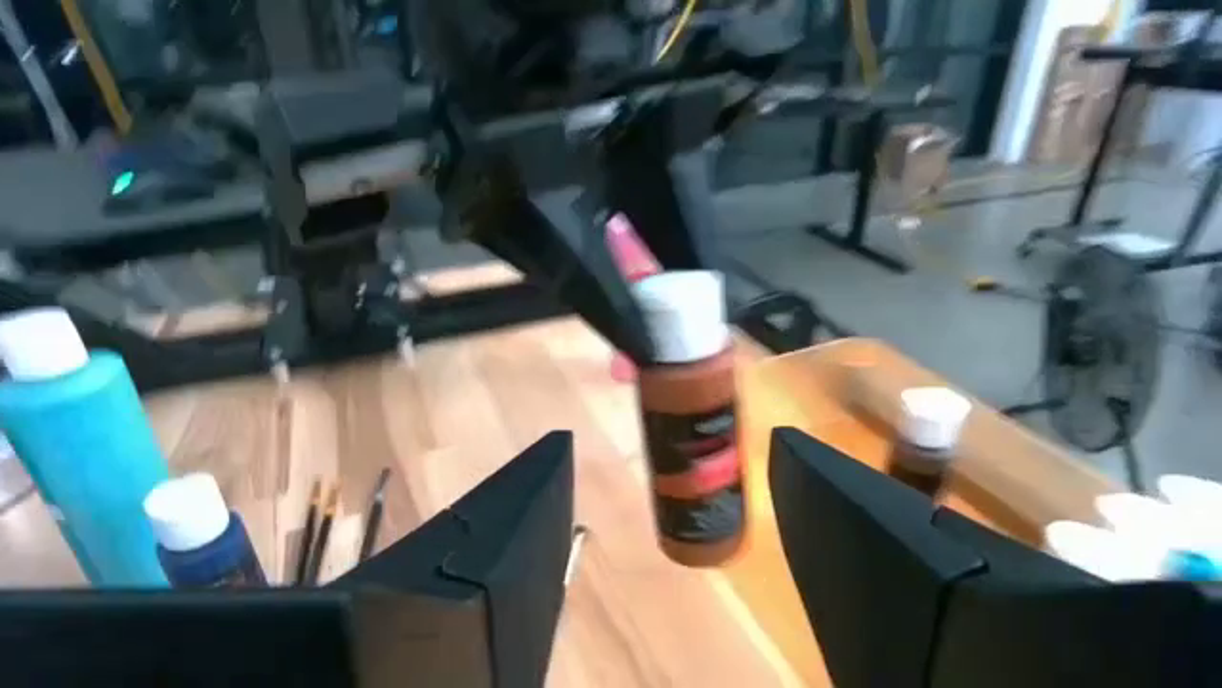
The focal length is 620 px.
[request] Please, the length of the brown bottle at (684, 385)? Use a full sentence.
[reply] At its longest, the brown bottle at (684, 385) measures roughly 0.101 metres.
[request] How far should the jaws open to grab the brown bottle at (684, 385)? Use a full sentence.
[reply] From the image, the width of the brown bottle at (684, 385) is estimated at 0.029 metres.
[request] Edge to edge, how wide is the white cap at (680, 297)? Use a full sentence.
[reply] A gripper closing on the white cap at (680, 297) needs an opening of about 0.025 metres.
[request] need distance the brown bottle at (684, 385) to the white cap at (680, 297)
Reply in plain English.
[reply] Straight-line distance, the brown bottle at (684, 385) to the white cap at (680, 297): 0.027 metres.
